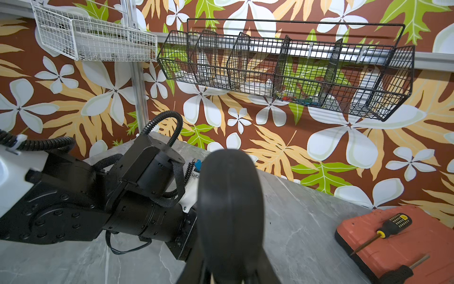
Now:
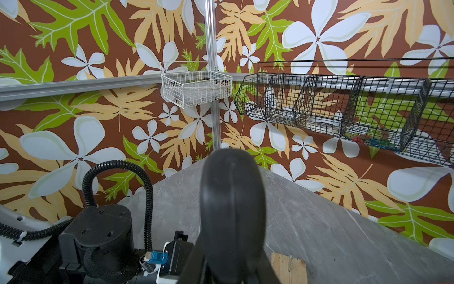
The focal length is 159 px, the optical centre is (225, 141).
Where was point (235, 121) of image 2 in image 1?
[164, 97]
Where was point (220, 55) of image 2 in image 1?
[141, 8]
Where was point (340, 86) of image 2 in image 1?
[270, 50]
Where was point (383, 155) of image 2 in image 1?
[304, 121]
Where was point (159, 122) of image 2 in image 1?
[38, 86]
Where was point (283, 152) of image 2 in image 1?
[219, 128]
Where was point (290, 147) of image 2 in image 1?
[226, 122]
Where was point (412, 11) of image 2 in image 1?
out of view
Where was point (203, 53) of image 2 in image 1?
[115, 1]
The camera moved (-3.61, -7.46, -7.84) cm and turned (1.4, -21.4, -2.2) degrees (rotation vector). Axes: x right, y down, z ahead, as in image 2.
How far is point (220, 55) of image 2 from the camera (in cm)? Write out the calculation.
Same point in image 1: (141, 8)
Lens distortion: small, but non-square pixels can throw off triangulation
Estimated depth: about 77.0 cm
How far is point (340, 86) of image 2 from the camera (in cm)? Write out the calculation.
Same point in image 1: (270, 50)
Lens distortion: small, but non-square pixels can throw off triangulation
Estimated depth: about 45.2 cm
